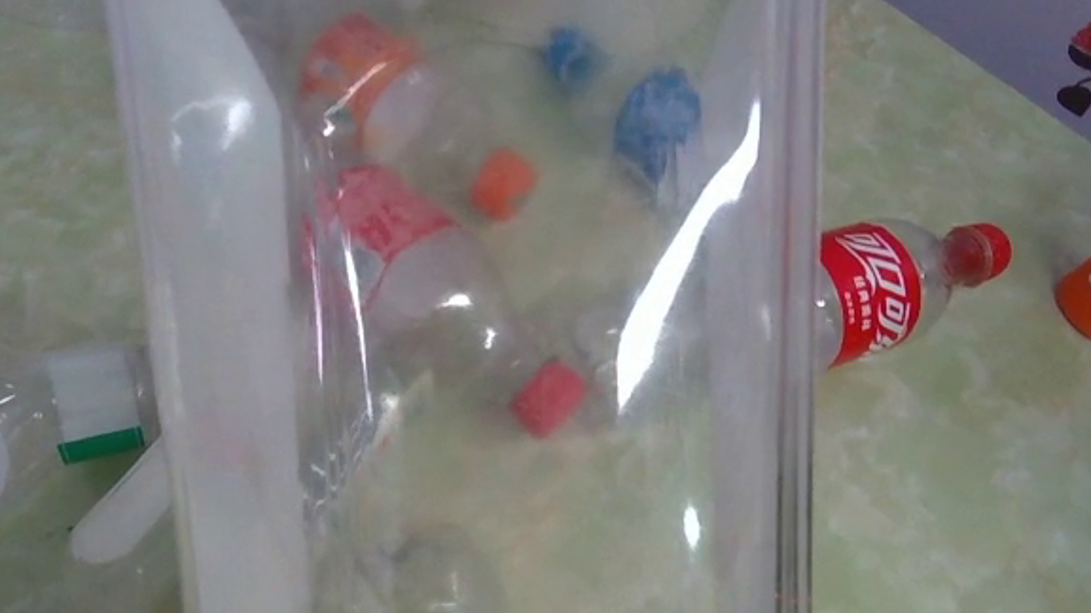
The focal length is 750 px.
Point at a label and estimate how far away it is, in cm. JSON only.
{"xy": [870, 265], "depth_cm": 31.9}
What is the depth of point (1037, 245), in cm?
43.6
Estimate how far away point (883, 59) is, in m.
0.499
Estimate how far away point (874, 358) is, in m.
0.376
